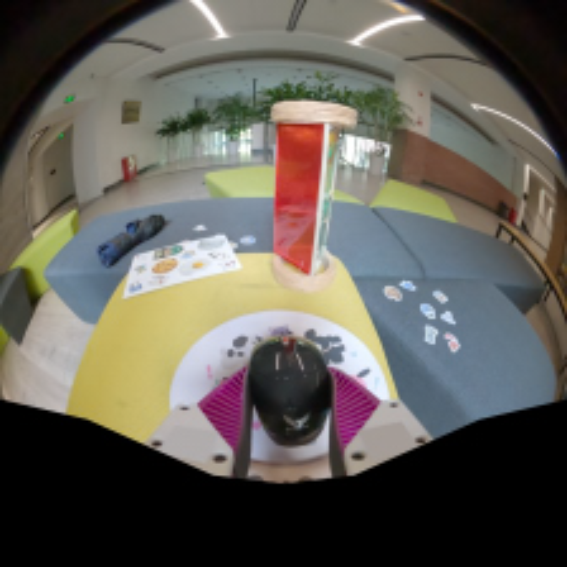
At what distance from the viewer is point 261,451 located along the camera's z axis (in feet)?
0.488

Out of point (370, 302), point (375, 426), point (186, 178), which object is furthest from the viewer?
point (186, 178)

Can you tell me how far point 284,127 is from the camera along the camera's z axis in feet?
0.724

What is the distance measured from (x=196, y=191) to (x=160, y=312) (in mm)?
2465

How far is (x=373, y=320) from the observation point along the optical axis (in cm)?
34.6

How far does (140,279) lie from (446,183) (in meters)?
6.135

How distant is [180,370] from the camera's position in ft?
0.688

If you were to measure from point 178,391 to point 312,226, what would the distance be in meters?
0.244

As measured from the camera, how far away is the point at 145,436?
143 mm

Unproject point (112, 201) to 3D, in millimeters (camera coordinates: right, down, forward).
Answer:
(-2648, -1264, 2447)

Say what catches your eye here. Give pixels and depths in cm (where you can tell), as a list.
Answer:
- printed sheet [183,261]: 37.5 cm
- black computer mouse [289,393]

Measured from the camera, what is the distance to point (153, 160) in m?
4.571

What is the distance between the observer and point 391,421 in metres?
0.075

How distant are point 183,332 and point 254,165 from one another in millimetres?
4049

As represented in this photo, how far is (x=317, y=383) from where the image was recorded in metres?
0.118

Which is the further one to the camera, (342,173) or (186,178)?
(342,173)

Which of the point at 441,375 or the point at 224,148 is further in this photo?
the point at 224,148

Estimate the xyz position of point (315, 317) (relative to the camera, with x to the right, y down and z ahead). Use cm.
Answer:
(4.0, 4.4, 28.0)
